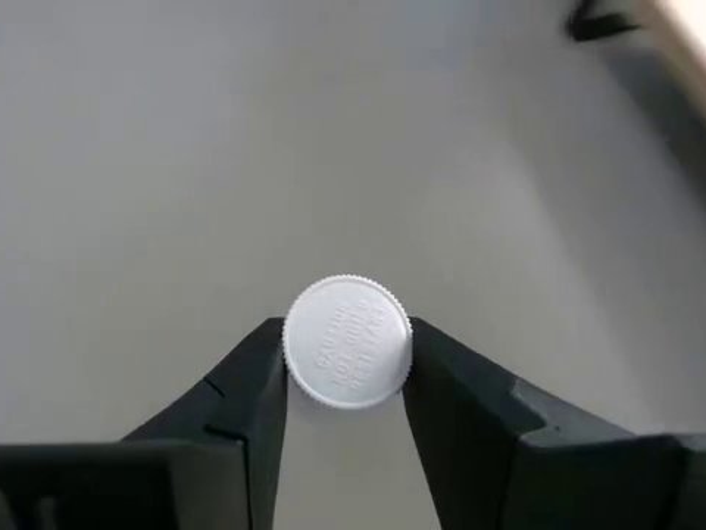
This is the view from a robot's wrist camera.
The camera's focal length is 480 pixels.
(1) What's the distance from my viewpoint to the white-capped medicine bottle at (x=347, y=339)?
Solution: around 9.4cm
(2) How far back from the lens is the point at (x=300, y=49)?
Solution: around 24.3cm
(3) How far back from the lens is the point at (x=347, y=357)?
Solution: around 9.3cm
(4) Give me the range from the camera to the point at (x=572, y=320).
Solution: around 19.8cm
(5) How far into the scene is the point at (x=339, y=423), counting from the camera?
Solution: around 17.6cm
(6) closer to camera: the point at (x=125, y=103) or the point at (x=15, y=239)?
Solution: the point at (x=15, y=239)
